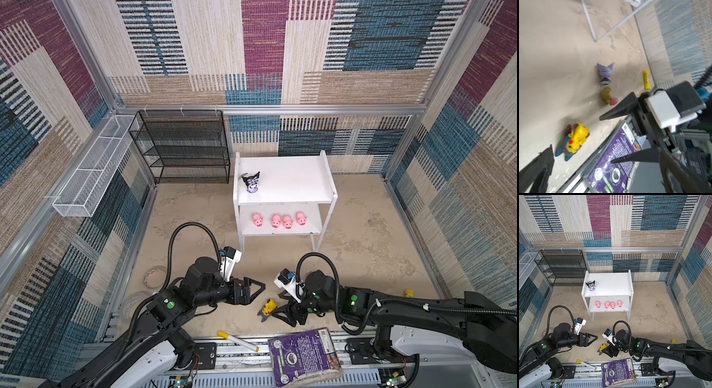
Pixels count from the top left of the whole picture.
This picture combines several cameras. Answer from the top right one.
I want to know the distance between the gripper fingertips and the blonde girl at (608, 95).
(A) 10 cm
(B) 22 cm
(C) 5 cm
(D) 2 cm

(B)

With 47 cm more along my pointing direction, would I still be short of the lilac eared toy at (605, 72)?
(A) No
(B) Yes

(A)

